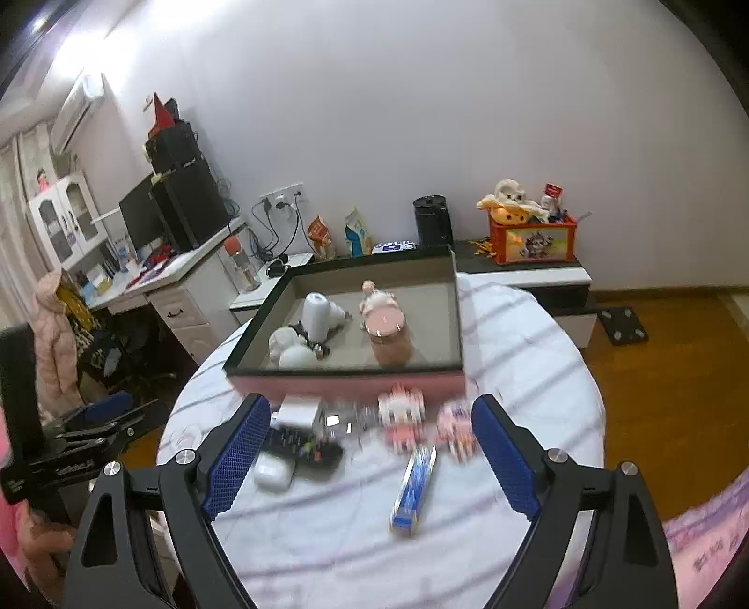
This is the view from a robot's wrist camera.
**What's the minimum gripper opening that fits around the rose-gold lid? Reply in plain English.**
About 44 millimeters across.

